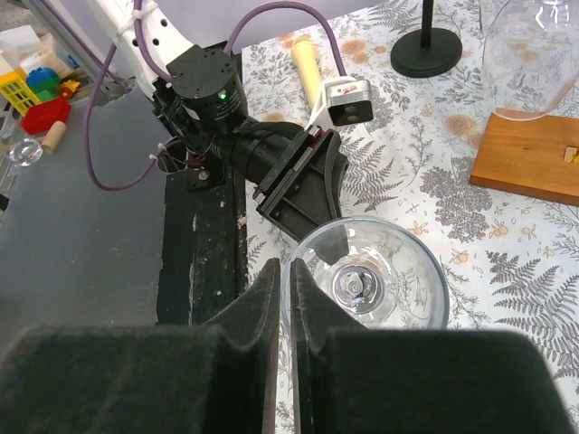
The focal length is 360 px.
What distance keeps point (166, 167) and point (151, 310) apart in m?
0.269

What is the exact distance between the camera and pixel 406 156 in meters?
0.513

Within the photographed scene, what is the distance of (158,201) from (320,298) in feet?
1.847

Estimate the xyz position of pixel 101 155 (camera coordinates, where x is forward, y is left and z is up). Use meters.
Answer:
(0.721, 0.384, 0.133)

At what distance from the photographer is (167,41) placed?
1.171ft

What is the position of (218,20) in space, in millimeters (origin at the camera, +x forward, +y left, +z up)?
(757, 153, 431)

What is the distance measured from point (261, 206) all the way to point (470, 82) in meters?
0.437

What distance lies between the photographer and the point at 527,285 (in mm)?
384

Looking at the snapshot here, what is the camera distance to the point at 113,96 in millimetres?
830

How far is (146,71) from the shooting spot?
14.31 inches

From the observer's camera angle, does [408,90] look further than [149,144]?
No

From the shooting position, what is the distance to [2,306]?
1.923 feet

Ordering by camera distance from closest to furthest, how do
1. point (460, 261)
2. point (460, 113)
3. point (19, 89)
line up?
1. point (460, 261)
2. point (460, 113)
3. point (19, 89)

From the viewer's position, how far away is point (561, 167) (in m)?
0.419

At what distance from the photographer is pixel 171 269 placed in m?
0.526

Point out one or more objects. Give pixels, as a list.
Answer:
- bowl (366, 285)

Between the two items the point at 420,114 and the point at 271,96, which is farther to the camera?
the point at 271,96

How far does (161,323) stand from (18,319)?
0.886 ft
